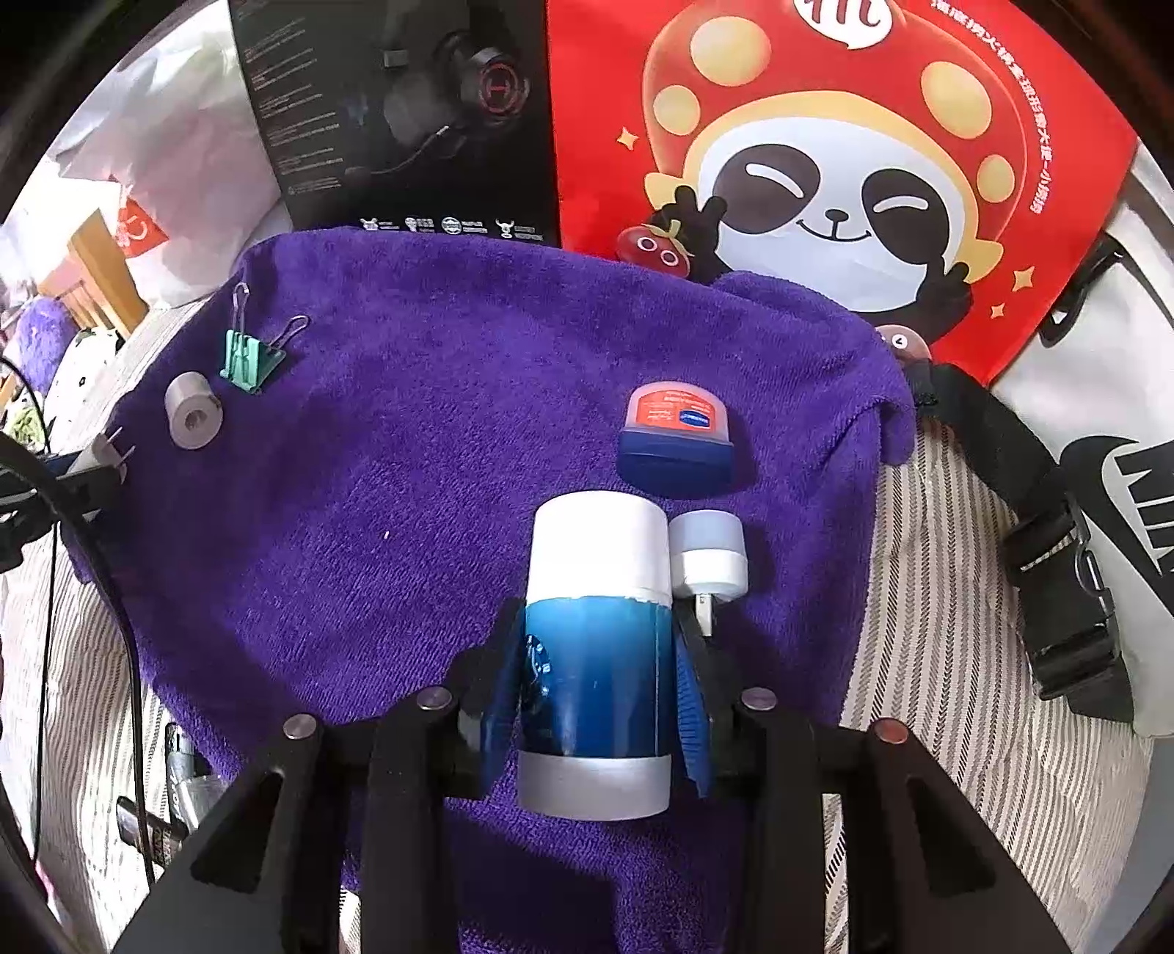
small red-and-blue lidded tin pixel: [679, 441]
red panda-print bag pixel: [844, 184]
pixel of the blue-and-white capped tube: [599, 639]
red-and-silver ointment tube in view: no
